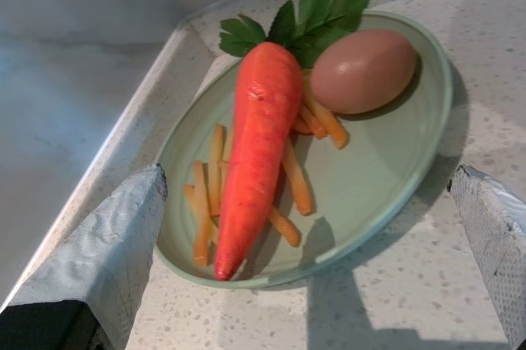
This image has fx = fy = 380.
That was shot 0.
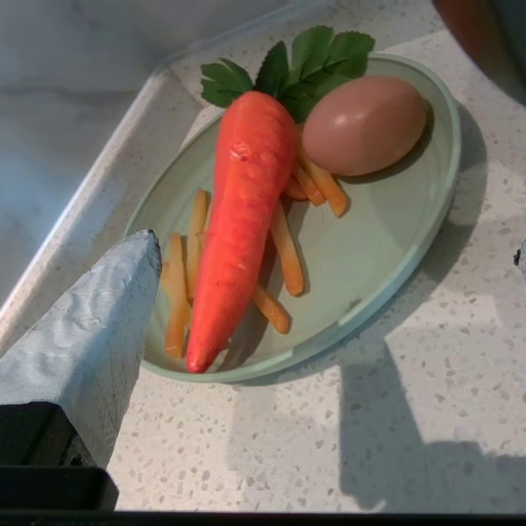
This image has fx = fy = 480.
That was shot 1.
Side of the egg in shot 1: right.
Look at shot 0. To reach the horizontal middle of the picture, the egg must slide left.
